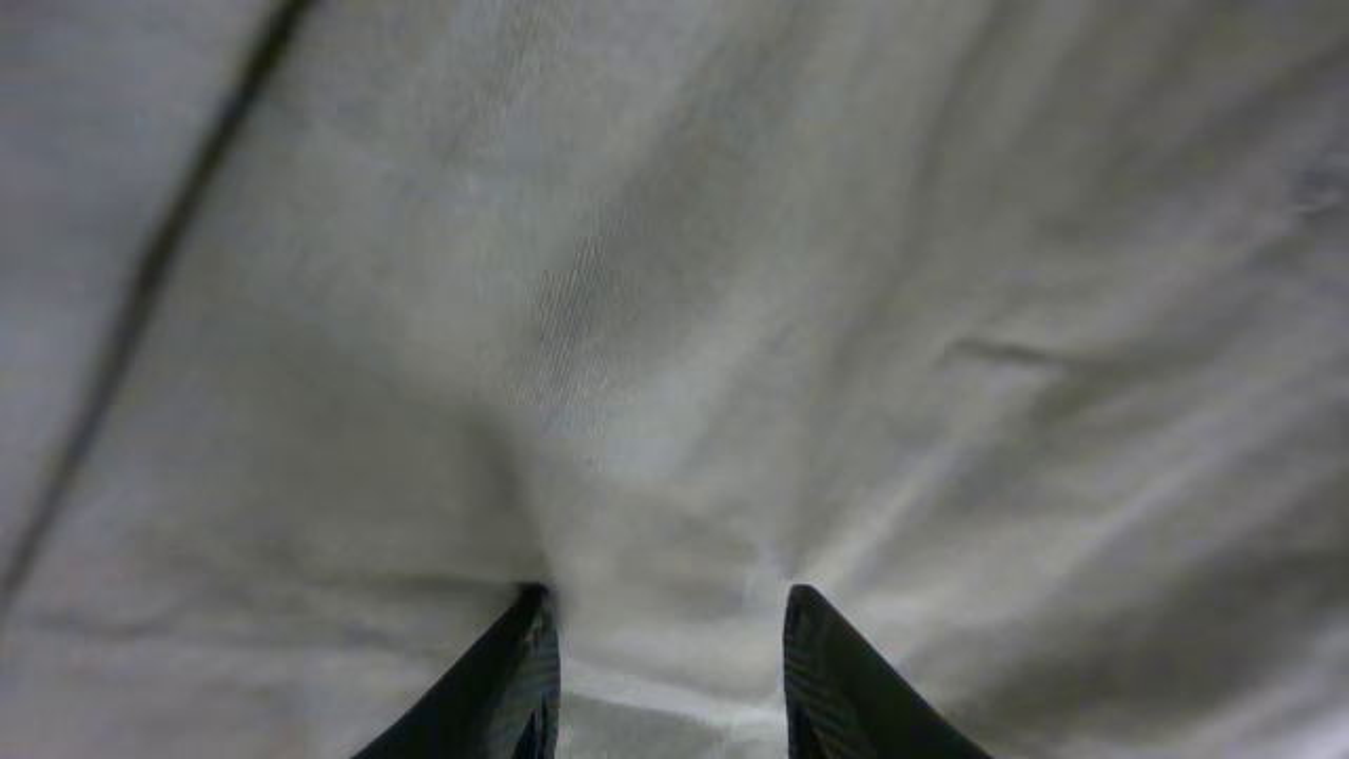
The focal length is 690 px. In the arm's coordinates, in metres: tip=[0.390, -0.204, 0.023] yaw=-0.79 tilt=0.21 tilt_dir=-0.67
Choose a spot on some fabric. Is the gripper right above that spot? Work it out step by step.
Fabric: at (738, 277)
Going straight down, the gripper lands at: (644, 525)
Offset right in the image ≈ 0.014 m
Offset up in the image ≈ 0.042 m
Image right, in the arm's axes = (cos(yaw), sin(yaw)) = (cos(-0.79), sin(-0.79)) = (0.704, -0.710)
Image up, in the arm's axes = (-sin(yaw), cos(yaw)) = (0.710, 0.704)
Move = offset right × image right + offset up × image up = 0.014 × (0.704, -0.710) + 0.042 × (0.710, 0.704) = (0.040, 0.020) m
Target = tip + move = (0.390, -0.204) + (0.040, 0.020) = (0.430, -0.184) m
Distance to move = √(0.040² + 0.020²) = 0.045 m
Lined up (within 0.02 m)? 0.045 ≥ 0.02, so no
